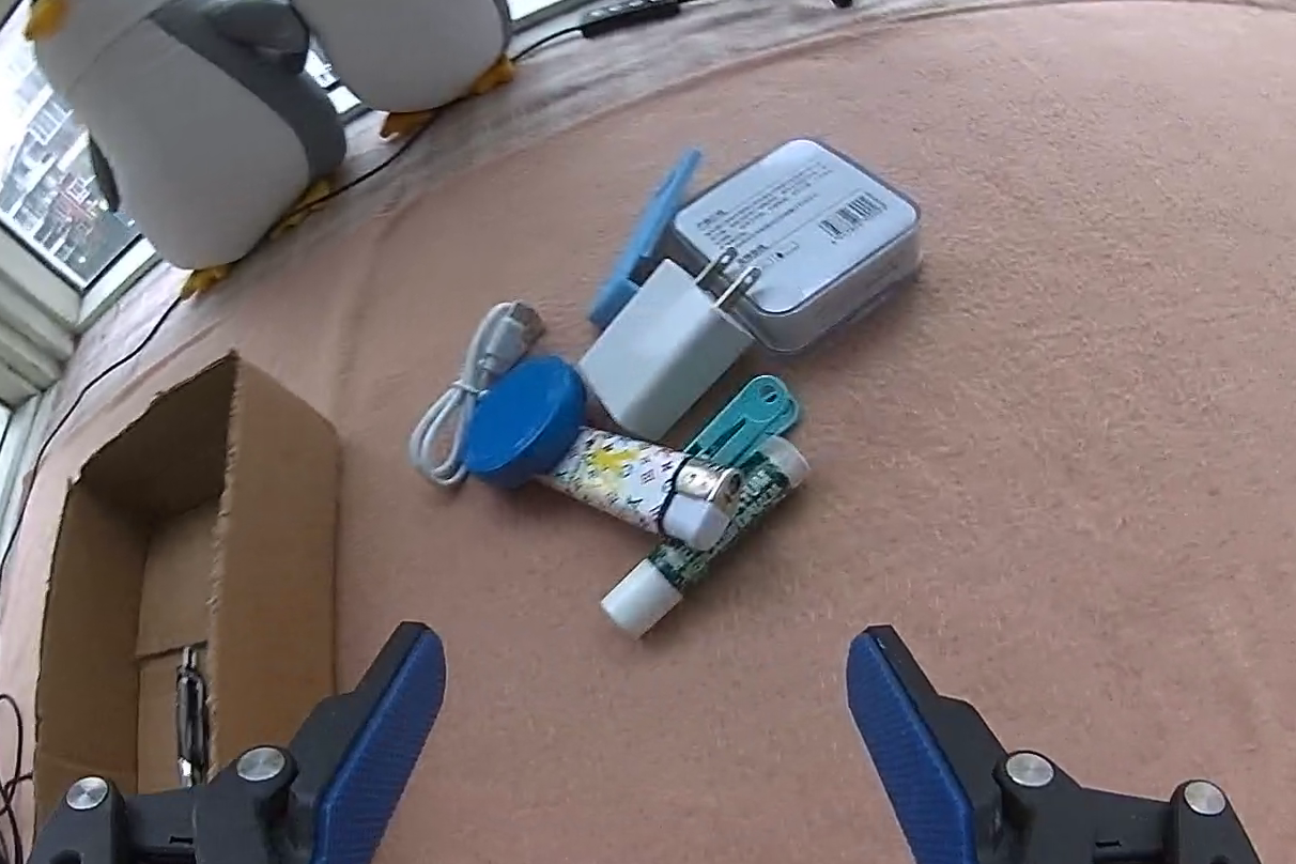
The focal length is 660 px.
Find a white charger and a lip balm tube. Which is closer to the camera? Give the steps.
White charger: pixel (672, 340), depth ≈ 19.9 cm
Lip balm tube: pixel (672, 494), depth ≈ 17.7 cm
Comparison: 17.7 < 19.9
Closer: lip balm tube
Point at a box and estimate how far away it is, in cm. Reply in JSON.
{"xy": [197, 528], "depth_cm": 28.1}
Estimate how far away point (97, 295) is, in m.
0.52
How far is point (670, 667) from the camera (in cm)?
18.4
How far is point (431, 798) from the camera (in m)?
0.19
